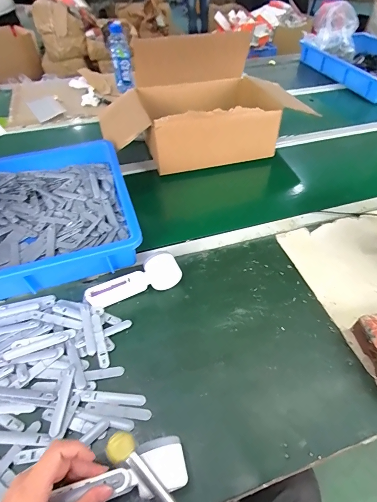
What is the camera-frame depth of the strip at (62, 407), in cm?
44.1
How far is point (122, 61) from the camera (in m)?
1.10
